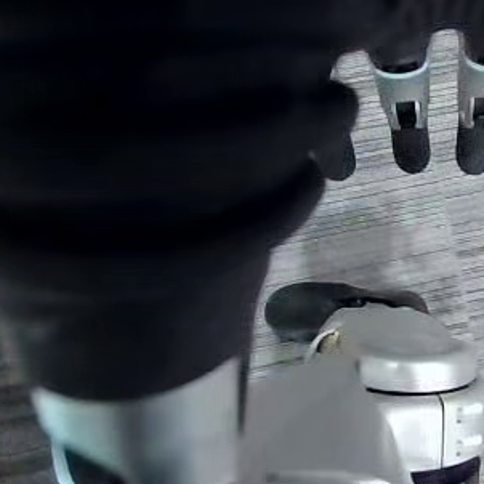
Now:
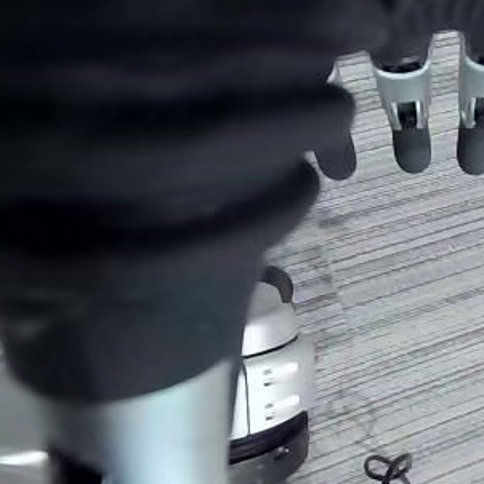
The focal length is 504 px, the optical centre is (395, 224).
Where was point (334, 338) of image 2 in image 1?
hidden
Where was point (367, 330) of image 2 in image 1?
out of view
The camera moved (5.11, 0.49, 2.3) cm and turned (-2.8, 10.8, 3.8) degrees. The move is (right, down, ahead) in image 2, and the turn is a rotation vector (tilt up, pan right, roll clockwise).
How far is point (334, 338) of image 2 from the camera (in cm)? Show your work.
Match in image 1: hidden, so can't triangulate
Depth ≈ 66.2 cm
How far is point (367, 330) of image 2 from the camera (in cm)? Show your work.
Match in image 1: out of view, so can't triangulate
Depth ≈ 67.1 cm
